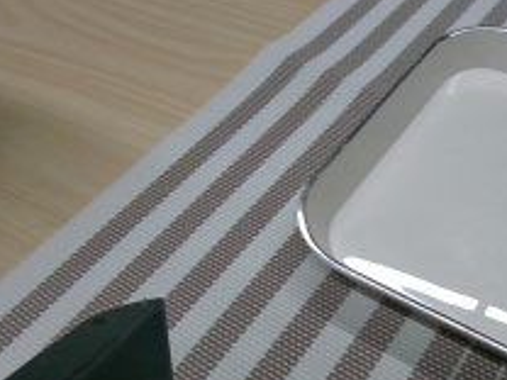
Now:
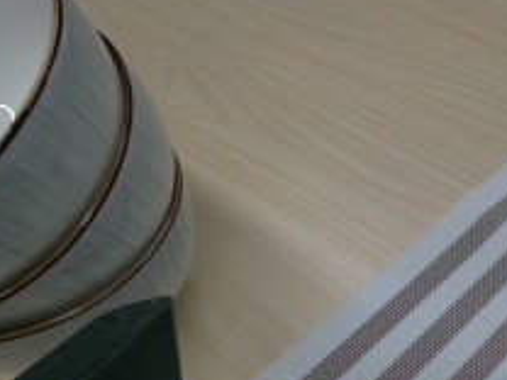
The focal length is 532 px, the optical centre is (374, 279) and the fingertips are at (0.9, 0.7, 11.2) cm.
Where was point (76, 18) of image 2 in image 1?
out of view
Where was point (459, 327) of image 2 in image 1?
[259, 162]
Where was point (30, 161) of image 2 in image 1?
out of view
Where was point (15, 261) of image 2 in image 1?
out of view
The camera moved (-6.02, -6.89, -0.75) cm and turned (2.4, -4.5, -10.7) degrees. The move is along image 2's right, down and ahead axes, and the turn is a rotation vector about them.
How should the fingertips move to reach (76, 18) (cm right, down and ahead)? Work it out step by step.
In image 1: out of view, so can't triangulate
Depth ≈ 15.0 cm
Right of the camera ≈ -8.5 cm
Down from the camera ≈ -7.5 cm
Offset = (right, down, depth) − fingertips = (-8.5, -7.5, 15.0) − (0.9, 0.7, 11.2) = (-9.4, -8.2, 3.8) cm
Would closing now pinch that exact spot? no
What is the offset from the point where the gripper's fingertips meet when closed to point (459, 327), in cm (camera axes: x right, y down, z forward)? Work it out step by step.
In image 1: (259, 162)
Lens distortion: small
Corrected for the turn = (259, 162) rotated by (-2.4, 4.5, 10.7) degrees = (324, 171)
Shift in y = 171 − 327 = -156 px
Pixels from centre = 171 − 279 = -108 px
Depth = (focal length × move down − pixels from centre × move ahead) ÷ shift = (532 × (-6.89) − (-108) × (-0.75)) ÷ (-156) = (-3665.48 − 81) ÷ (-156) = -3746.48 ÷ (-156) = 24.0 cm
Right of the camera = (x − centre x) × depth ÷ focal length = (459 − 374) × 24.0 ÷ 532 = 3.8 cm
Down from the camera = (y − centre y) × depth ÷ focal length = (327 − 279) × 24.0 ÷ 532 = 2.2 cm
Offset = (right, down, depth) − fingertips = (3.8, 2.2, 24.0) − (0.9, 0.7, 11.2) = (2.9, 1.5, 12.8) cm
Would closing now pinch that exact spot? no
